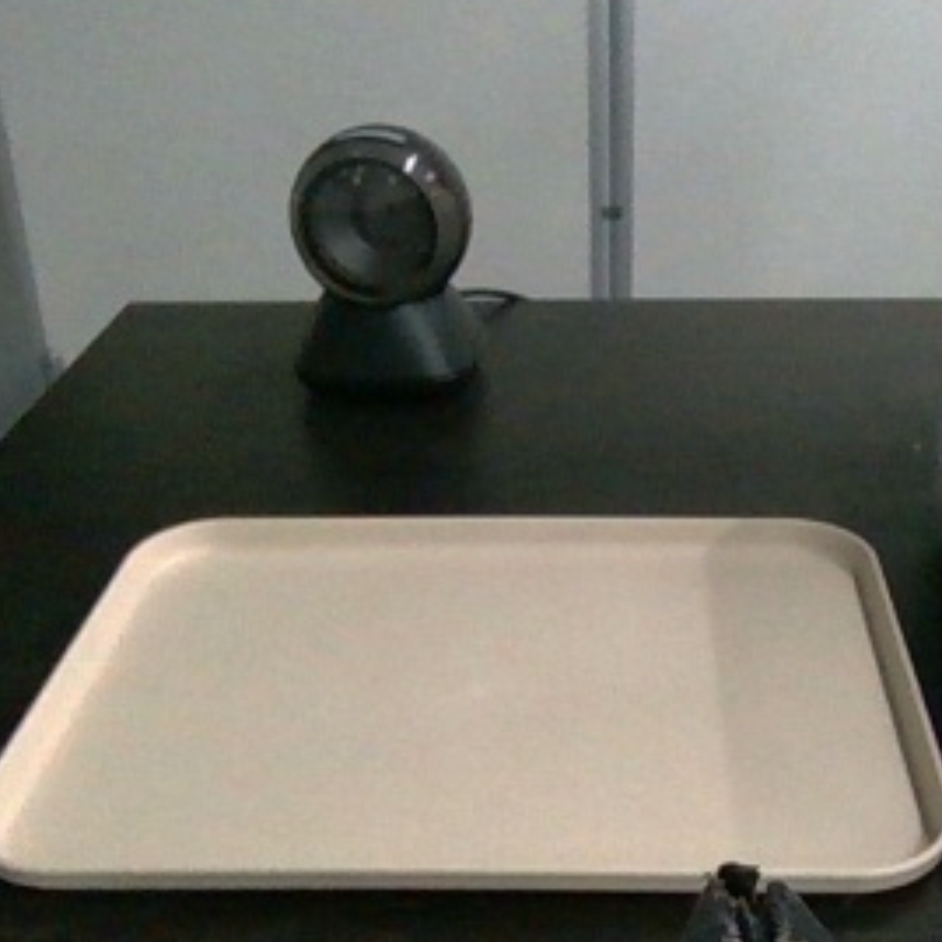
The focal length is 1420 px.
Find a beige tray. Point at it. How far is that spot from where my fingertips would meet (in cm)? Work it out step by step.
Where the fingertips would meet: at (739, 915), depth ≈ 10.0 cm
Beige tray: at (292, 702), depth ≈ 50.1 cm
Forward = object depth - fingertip depth = 50.1 - 10.0 = 40.1 cm
Right of the fingertips ≈ -12.3 cm
Down from the fingertips ≈ 1.5 cm
Straight-line distance = √(forward² + right² + down²) = √(40.1² + (-12.3)² + 1.5²) = 42.0 cm
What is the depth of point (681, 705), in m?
0.49
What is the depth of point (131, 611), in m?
0.55
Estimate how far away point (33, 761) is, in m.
0.46
